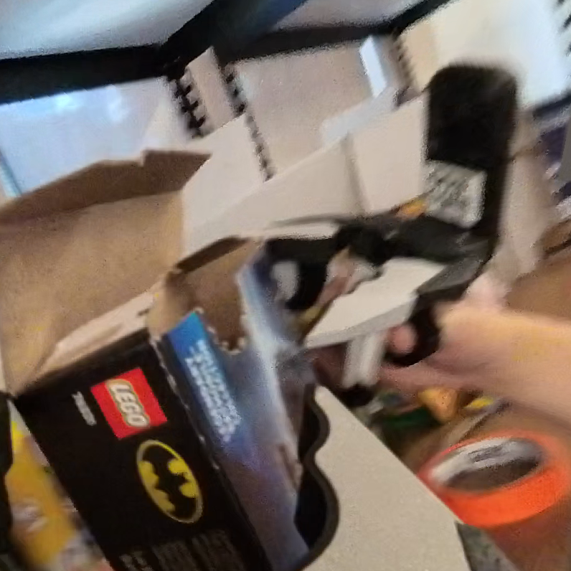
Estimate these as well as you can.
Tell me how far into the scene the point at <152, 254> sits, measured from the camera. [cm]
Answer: It's roughly 18.3 cm from the lens.
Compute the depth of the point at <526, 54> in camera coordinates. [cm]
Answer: Roughly 316.6 cm.
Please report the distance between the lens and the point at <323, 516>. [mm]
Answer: I'd estimate 93 mm.
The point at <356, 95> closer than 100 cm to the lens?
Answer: No.
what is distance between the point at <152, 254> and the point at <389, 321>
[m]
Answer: My estimate is 0.146 m.
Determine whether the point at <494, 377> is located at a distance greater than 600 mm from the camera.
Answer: No.
